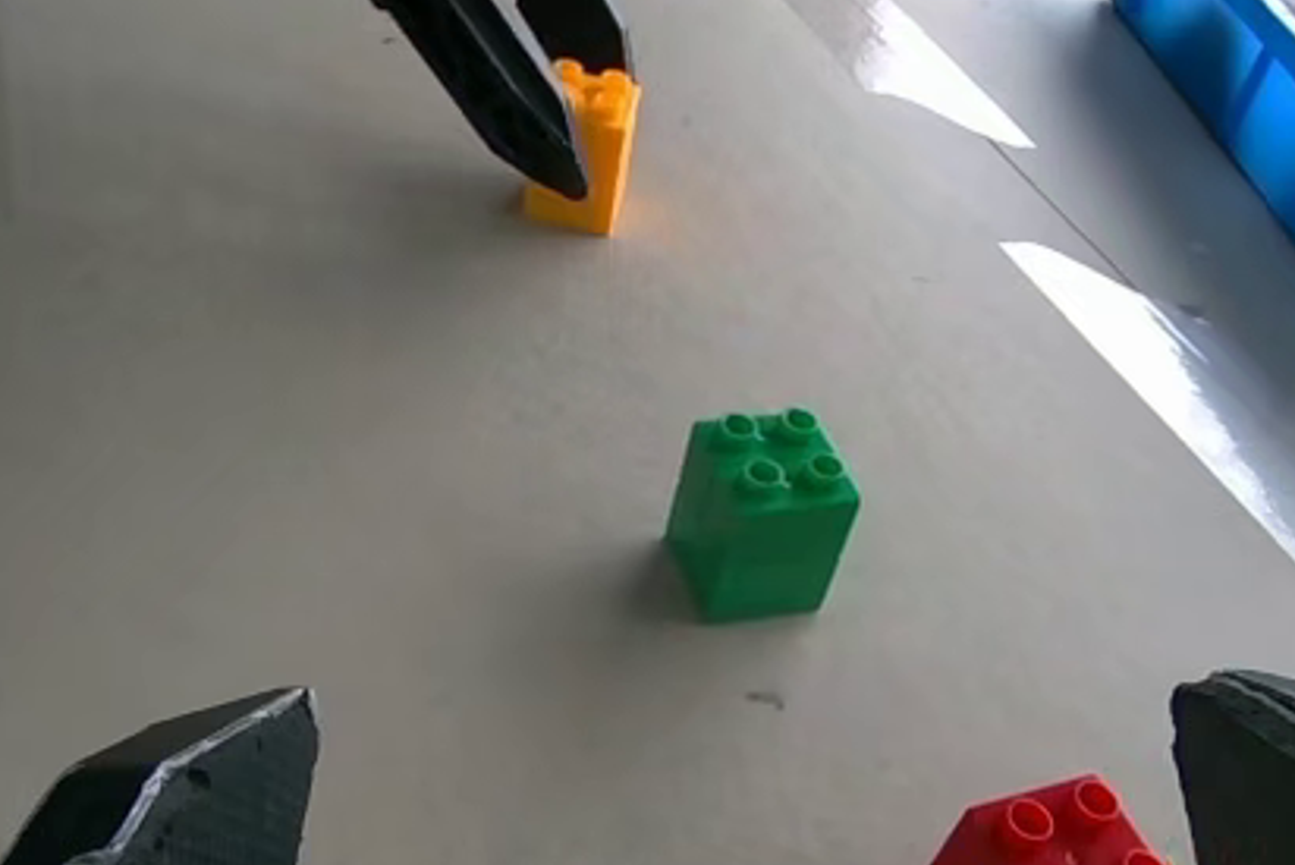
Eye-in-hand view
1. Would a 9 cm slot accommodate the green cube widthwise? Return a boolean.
true
